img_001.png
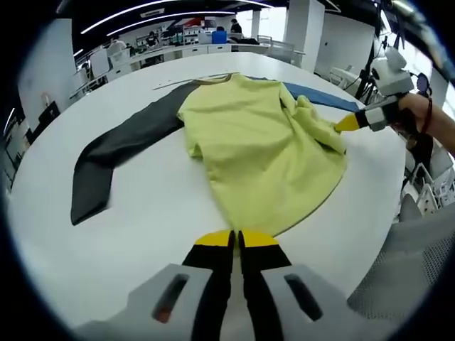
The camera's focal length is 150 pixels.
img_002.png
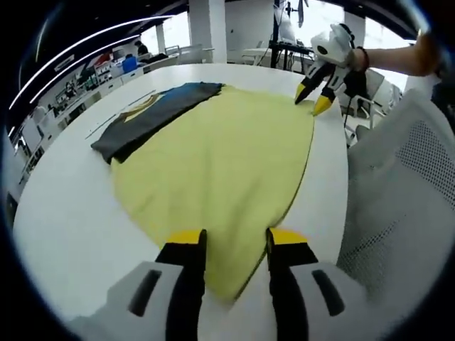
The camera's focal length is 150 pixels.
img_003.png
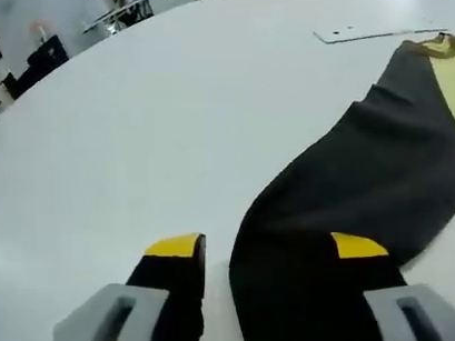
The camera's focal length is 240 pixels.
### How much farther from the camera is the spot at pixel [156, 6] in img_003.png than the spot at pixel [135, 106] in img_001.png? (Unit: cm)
124.9 cm

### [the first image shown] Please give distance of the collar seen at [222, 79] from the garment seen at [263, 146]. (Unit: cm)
Roughly 28.7 cm

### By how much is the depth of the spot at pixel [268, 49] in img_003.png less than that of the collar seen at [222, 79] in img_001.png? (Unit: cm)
4.7 cm

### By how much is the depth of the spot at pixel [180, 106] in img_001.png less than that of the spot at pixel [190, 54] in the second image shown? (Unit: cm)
186.5 cm

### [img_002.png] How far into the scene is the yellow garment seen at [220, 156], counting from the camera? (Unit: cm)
Roughly 17.8 cm

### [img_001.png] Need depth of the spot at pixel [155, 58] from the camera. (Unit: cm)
Roughly 306.8 cm

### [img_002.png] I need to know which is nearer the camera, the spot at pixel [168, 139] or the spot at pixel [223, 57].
The spot at pixel [168, 139]

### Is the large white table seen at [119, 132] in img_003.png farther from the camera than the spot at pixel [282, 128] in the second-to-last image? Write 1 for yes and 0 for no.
1

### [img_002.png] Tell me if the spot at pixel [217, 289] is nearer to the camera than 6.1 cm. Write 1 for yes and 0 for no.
0

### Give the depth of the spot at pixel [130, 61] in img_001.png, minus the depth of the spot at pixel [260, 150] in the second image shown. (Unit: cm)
109.9 cm

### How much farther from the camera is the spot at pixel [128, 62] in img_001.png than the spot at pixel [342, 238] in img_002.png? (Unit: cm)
114.6 cm

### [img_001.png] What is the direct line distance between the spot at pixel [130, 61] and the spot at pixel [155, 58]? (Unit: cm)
Roughly 264.7 cm

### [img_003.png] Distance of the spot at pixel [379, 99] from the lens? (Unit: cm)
Roughly 18.2 cm

